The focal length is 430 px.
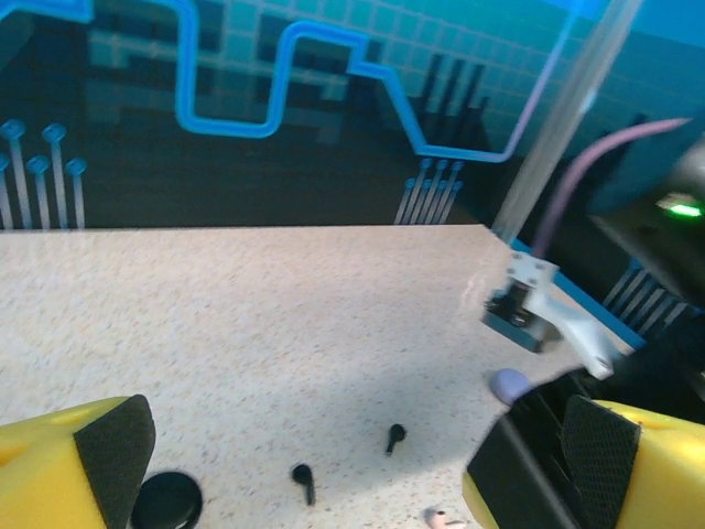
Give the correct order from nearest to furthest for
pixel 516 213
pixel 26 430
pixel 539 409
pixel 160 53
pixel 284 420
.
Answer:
pixel 26 430
pixel 539 409
pixel 284 420
pixel 160 53
pixel 516 213

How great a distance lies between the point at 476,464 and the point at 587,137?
0.75 metres

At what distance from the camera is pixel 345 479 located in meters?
0.37

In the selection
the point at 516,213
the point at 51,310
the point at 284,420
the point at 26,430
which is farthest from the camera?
the point at 516,213

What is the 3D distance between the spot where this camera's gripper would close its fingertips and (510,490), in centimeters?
14.8

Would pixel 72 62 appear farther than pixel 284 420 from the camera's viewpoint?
Yes

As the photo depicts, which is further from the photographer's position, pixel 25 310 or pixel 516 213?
pixel 516 213

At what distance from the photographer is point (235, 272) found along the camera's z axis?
561 mm

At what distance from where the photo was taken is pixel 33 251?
492mm

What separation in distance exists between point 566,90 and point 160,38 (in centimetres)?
68.4

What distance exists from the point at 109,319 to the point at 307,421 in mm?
232

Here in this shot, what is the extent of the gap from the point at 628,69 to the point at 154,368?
0.84 meters

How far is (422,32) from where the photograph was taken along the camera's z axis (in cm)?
60.5

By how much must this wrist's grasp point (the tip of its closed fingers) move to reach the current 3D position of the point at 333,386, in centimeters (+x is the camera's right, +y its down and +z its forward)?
(-2.1, 9.3, 35.4)

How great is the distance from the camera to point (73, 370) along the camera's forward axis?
382mm

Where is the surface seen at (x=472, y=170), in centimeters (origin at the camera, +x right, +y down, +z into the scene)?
(22.6, -17.7, 81.0)

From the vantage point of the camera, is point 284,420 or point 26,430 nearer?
point 26,430

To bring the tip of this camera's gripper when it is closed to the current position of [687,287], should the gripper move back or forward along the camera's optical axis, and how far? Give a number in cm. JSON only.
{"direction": "forward", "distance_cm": 7.7}

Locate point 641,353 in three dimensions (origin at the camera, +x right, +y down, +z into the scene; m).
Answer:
(0.141, 0.044, 0.207)

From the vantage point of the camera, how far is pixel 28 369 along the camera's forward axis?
0.37 meters

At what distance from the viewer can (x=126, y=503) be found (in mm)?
86

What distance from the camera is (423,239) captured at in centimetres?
78.2

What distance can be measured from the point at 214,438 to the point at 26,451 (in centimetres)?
32.4

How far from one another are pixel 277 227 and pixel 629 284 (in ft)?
1.99

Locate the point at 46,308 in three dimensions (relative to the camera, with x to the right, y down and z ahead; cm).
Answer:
(-31.0, 4.5, 43.1)

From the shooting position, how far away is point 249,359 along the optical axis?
17.60 inches

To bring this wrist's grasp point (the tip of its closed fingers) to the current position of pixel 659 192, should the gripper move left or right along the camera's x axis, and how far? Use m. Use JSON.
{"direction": "right", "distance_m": 0.113}
